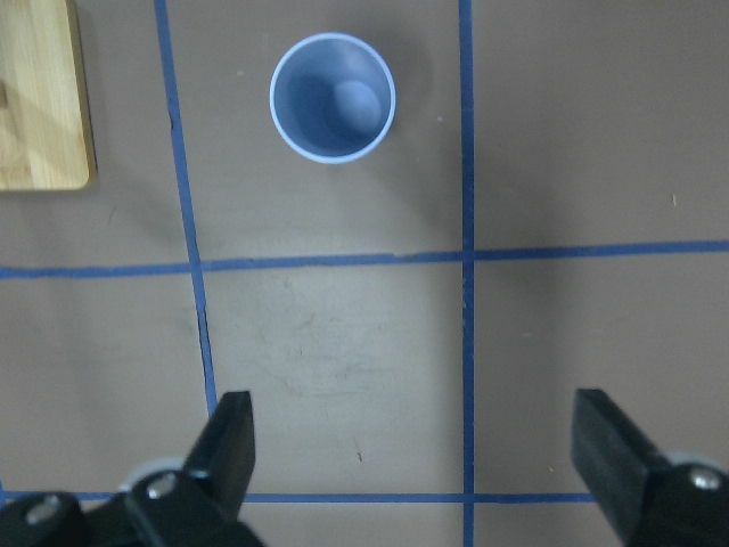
* **the surface at (214,133) camera distance:** 44.3 centimeters
* **the surface at (576,432) compared to the surface at (415,278), nearer:** The surface at (576,432)
* **measured depth of the surface at (637,367):** 46.4 centimeters
* **depth reading for the surface at (303,430):** 50.2 centimeters
* **real distance the surface at (415,278) to the surface at (576,432):** 32.1 centimeters
* **Euclidean the surface at (432,406)–the surface at (637,367):** 18.2 centimeters
* **depth of the surface at (432,406):** 48.7 centimeters
* **the surface at (353,419) depth estimate:** 49.6 centimeters
